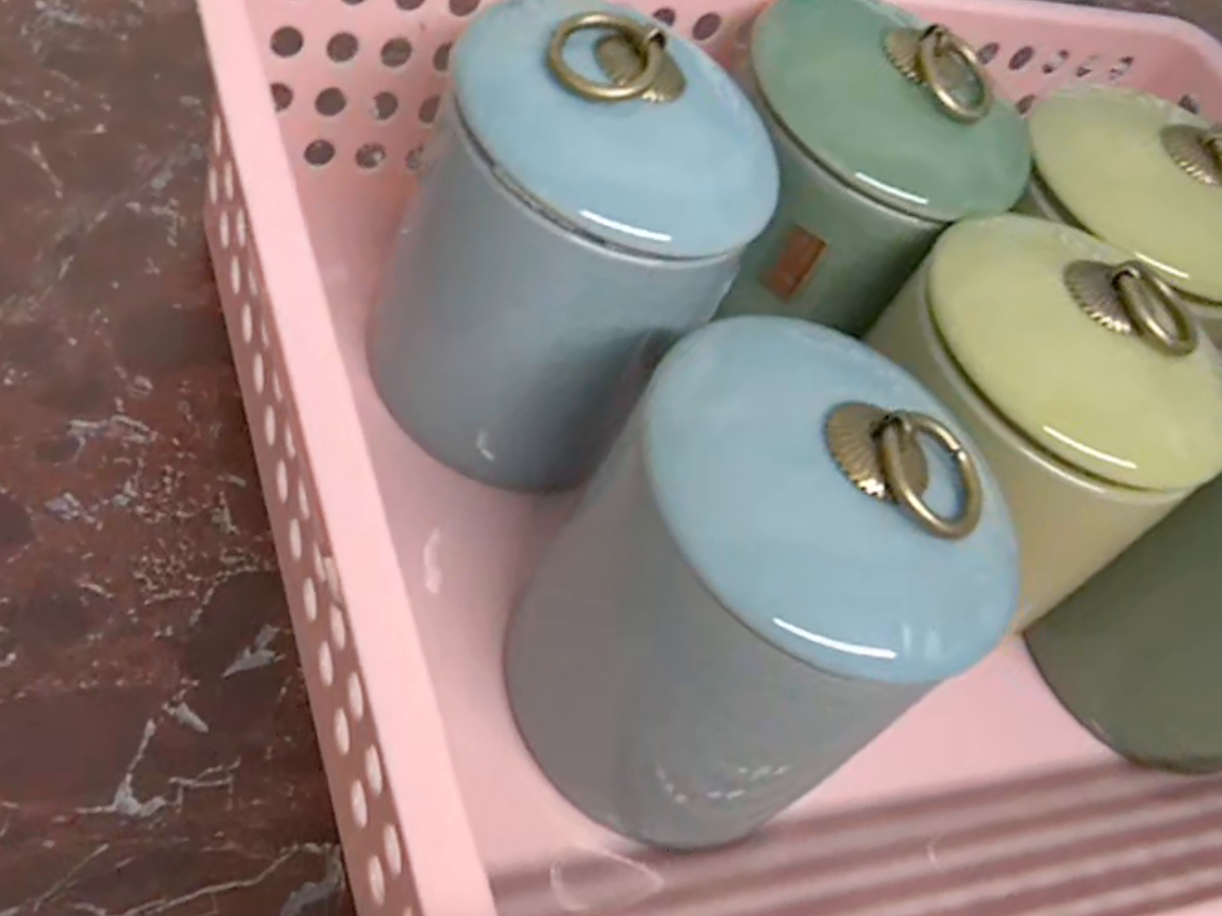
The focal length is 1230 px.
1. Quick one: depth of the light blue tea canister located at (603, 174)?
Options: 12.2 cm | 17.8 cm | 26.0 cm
26.0 cm
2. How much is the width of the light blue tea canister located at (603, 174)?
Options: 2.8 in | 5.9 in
2.8 in
